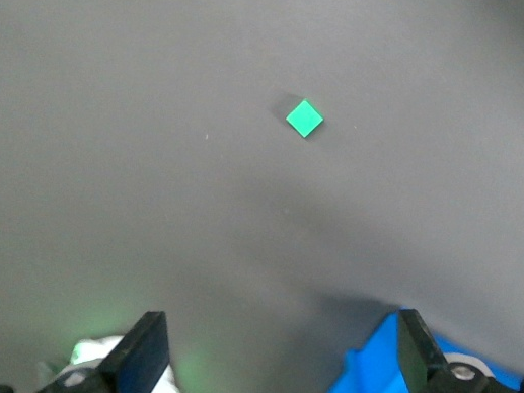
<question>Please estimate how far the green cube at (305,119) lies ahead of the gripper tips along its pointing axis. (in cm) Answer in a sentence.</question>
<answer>Ignoring sideways offset, the green cube at (305,119) is ahead of the fingertips along the gripper's pointing direction by 39.5 centimetres.</answer>
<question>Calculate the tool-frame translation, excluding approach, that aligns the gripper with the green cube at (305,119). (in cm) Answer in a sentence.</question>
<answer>Aligning the claw with the green cube at (305,119) in the gripper's own frame takes 0.6 centimetres right and 12.4 centimetres up.</answer>
